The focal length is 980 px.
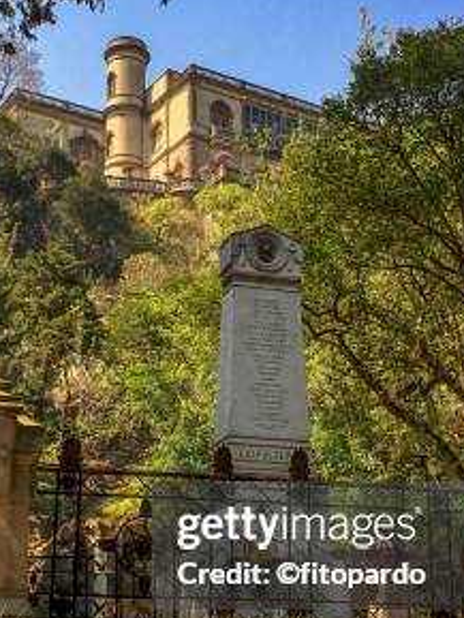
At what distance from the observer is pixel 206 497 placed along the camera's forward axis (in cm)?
962

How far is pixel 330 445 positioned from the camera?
26.6 metres

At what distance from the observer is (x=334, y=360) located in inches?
870

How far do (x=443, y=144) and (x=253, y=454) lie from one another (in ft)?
28.8

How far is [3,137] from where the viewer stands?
56.0 m

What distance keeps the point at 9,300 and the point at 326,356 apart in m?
18.0

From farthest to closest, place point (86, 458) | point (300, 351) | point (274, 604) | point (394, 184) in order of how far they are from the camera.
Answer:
point (86, 458)
point (394, 184)
point (300, 351)
point (274, 604)

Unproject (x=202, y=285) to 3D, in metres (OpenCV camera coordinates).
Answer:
(-0.67, -0.52, 21.72)

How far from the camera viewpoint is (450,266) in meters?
21.2

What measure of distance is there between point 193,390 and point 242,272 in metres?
16.4

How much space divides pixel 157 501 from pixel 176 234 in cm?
4641

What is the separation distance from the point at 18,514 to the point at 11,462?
38 cm

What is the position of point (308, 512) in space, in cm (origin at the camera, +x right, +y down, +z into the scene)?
(74, 196, 945)

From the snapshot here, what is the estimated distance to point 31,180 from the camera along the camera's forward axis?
56369mm

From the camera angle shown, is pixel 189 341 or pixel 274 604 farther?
pixel 189 341

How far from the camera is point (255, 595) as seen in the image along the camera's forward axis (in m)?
9.96

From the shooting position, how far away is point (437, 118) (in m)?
18.3

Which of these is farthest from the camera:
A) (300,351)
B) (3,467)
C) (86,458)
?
(86,458)

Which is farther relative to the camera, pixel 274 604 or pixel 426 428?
pixel 426 428

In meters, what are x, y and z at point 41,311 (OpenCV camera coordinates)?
(-7.55, 0.09, 38.61)

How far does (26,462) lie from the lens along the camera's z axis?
7.13 m

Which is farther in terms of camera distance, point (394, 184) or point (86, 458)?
point (86, 458)

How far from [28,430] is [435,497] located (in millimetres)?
4907
